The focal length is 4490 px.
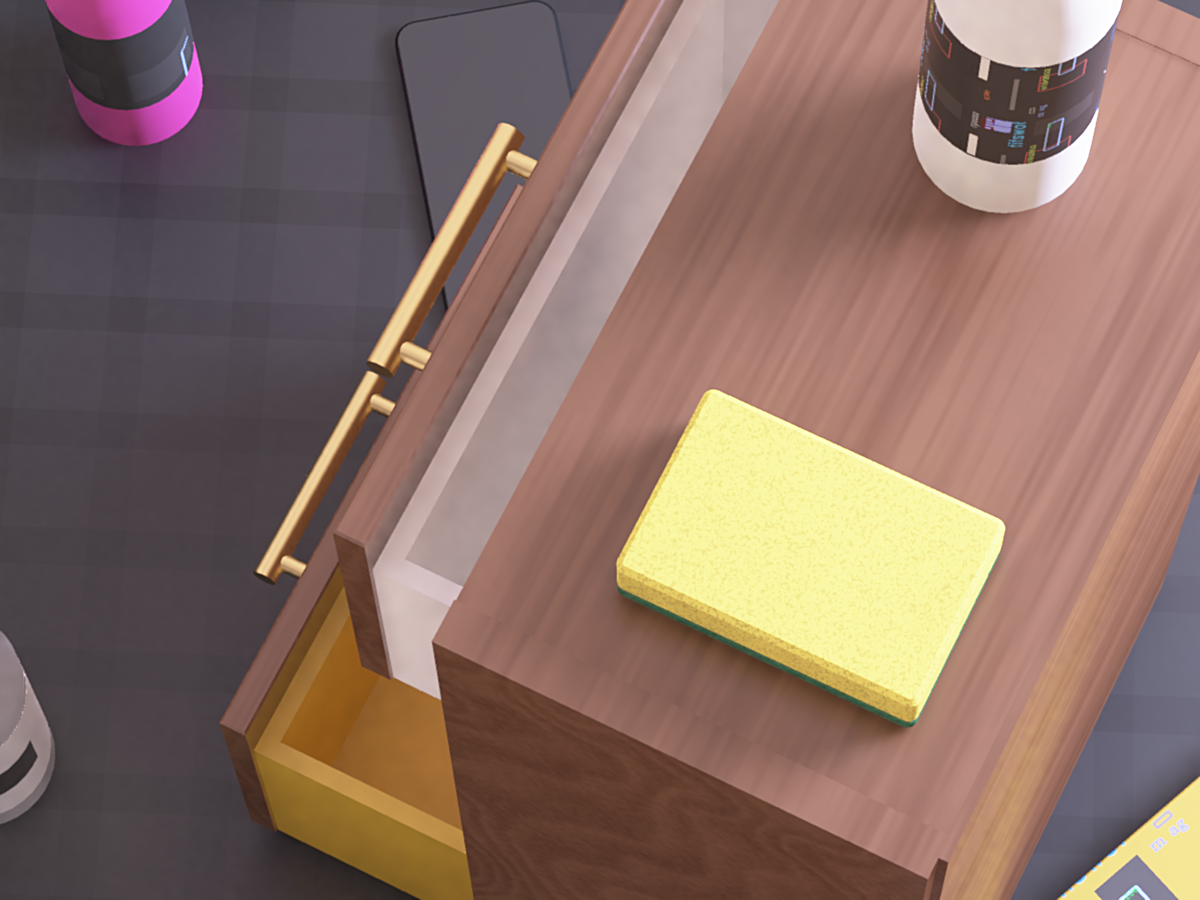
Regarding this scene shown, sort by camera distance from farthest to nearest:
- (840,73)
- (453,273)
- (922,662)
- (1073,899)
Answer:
(453,273) > (1073,899) > (840,73) > (922,662)

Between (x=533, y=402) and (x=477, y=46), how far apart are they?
52.0cm

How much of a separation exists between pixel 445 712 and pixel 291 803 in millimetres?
384

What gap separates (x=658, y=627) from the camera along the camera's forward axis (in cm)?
145.1

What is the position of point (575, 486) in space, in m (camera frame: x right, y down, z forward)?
(-0.008, 0.012, 1.468)

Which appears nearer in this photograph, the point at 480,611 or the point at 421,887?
the point at 480,611

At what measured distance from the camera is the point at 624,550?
4.704 feet

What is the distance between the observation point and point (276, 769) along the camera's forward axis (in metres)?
1.851

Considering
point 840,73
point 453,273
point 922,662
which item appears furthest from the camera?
point 453,273

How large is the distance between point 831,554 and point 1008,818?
0.820 feet

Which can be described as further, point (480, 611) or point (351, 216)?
point (351, 216)

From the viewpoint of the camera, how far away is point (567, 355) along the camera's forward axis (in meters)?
1.621

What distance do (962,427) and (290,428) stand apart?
0.619 meters

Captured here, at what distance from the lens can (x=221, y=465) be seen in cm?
203.0

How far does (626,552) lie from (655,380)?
74mm

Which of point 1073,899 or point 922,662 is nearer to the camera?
point 922,662

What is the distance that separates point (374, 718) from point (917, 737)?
568 mm

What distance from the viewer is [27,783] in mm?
1949

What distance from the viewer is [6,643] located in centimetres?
188.3

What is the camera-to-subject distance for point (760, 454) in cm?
144.3

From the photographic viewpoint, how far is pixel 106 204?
2075 mm

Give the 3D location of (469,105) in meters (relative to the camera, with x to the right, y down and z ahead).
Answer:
(-0.060, -0.160, 2.080)

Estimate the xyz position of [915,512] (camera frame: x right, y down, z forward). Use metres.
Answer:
(0.101, 0.020, 1.436)
